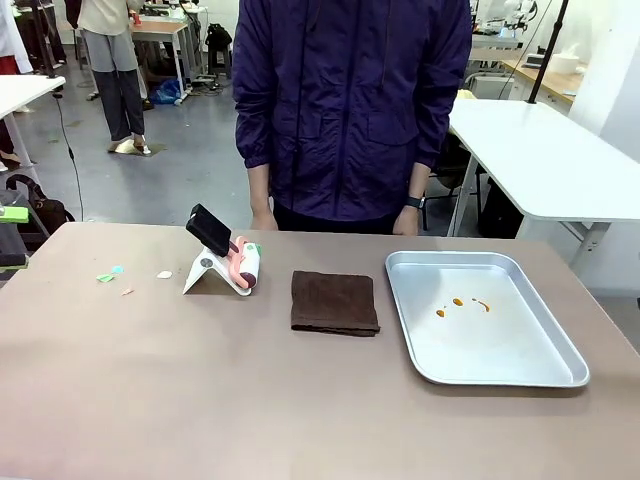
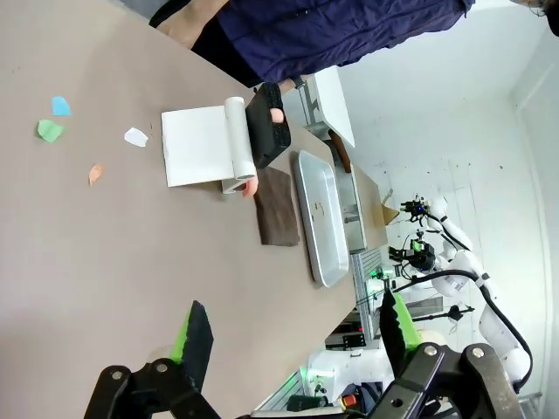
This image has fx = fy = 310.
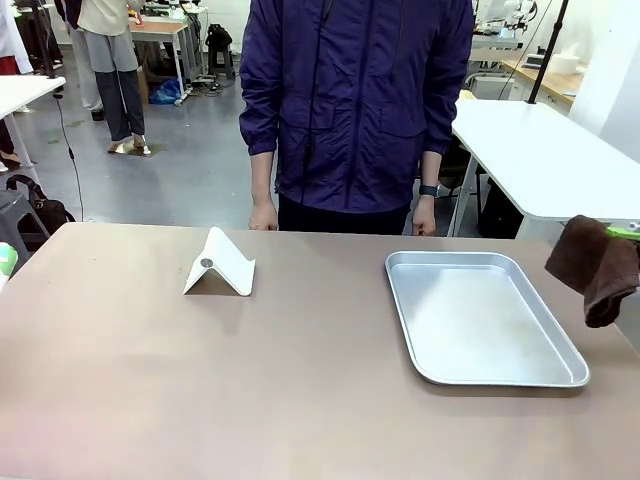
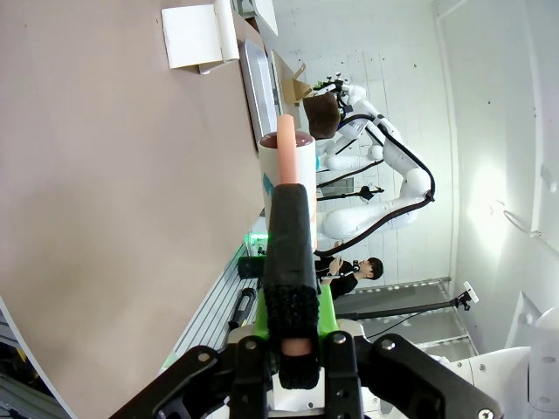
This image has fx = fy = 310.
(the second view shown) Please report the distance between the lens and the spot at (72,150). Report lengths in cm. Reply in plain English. The depth at the spot at (72,150) is 25.5 centimetres.
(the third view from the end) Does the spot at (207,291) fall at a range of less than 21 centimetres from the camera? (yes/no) no
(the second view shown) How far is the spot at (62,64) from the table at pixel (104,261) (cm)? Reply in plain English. The vector from the spot at (62,64) to the table at pixel (104,261) has a length of 21.4 centimetres.
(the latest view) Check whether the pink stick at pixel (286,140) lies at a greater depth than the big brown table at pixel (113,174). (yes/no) no
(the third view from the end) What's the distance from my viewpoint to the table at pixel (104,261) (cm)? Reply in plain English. Relative to the camera, the table at pixel (104,261) sits at a depth of 27.5 centimetres.
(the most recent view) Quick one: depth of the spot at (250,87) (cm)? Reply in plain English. The camera is separated from the spot at (250,87) by 83.0 centimetres.
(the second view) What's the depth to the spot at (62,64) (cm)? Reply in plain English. From where the picture was taken, the spot at (62,64) is about 24.0 centimetres away.
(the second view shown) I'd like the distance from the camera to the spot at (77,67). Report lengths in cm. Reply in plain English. The spot at (77,67) is at a depth of 25.8 centimetres.
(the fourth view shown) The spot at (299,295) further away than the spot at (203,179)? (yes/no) no
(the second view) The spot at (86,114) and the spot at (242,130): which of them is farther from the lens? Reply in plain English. Looking at the spot at (86,114) and the spot at (242,130), the one further back is the spot at (242,130).
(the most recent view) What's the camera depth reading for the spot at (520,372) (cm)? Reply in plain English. The distance between the camera and the spot at (520,372) comes out to 29.9 centimetres.
